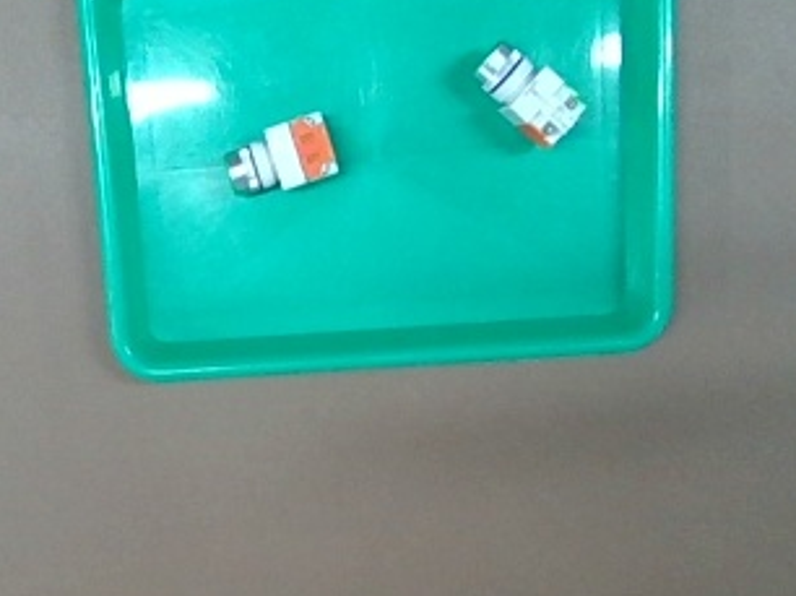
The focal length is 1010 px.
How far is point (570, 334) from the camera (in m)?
0.61
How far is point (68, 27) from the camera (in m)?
0.60
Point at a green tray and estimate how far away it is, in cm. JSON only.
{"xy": [459, 240], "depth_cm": 61.6}
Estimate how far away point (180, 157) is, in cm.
61.1
